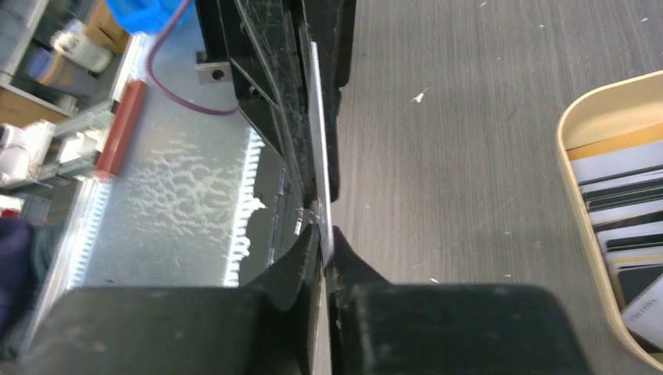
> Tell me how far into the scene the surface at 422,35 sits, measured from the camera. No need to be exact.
39 cm
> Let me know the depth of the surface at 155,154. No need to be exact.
59 cm
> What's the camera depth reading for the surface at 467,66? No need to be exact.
35 cm
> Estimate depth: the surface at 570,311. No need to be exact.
24 cm
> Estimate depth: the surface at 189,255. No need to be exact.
46 cm
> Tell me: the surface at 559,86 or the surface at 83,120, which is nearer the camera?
the surface at 559,86
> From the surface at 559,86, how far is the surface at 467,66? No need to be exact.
9 cm
